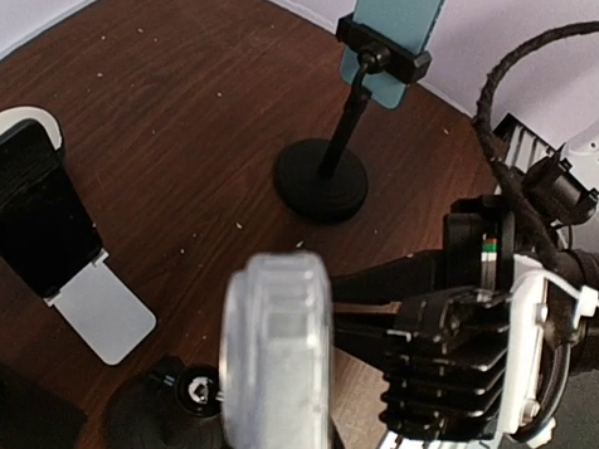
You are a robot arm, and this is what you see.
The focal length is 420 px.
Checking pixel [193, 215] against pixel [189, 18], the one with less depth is pixel [193, 215].
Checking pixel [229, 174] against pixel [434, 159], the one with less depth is pixel [229, 174].
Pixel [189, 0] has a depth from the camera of 59.7 cm.
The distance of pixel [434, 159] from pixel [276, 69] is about 24.8 cm.
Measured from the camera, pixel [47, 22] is 55.4 cm away.
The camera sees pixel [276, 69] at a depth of 55.7 cm.
